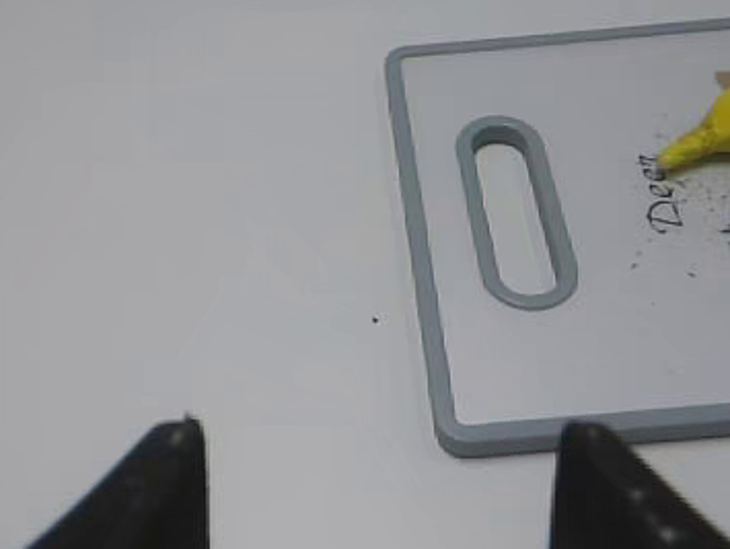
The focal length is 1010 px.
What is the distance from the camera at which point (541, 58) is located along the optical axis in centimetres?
50.5

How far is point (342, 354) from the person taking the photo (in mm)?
408

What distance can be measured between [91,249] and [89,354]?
5.5cm

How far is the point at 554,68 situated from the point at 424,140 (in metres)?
0.081

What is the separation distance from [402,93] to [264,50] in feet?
0.267

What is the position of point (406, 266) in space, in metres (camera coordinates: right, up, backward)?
(0.018, 0.004, -0.433)

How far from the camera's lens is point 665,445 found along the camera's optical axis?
1.250 feet

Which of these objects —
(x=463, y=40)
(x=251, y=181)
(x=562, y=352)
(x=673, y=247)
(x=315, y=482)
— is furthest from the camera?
(x=463, y=40)

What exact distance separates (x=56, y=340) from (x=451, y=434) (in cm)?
16.6

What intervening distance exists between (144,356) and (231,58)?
18.2 centimetres

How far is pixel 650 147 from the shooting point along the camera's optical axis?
1.522 ft

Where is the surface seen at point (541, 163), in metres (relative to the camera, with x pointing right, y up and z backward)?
(0.081, 0.051, -0.459)

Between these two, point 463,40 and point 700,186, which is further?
point 463,40

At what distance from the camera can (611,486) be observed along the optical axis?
100 mm

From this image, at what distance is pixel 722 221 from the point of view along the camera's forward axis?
435mm

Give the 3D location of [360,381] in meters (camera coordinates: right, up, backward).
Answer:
(-0.002, -0.042, -0.400)

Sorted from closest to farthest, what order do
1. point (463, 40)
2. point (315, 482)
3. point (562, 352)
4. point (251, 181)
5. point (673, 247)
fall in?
1. point (315, 482)
2. point (562, 352)
3. point (673, 247)
4. point (251, 181)
5. point (463, 40)

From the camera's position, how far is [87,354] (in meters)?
0.411

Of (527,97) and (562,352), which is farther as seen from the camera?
(527,97)

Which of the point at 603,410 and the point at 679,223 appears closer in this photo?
the point at 603,410

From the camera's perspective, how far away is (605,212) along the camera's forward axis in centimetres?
44.1

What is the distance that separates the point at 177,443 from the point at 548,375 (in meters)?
0.298

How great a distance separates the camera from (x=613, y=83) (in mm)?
491
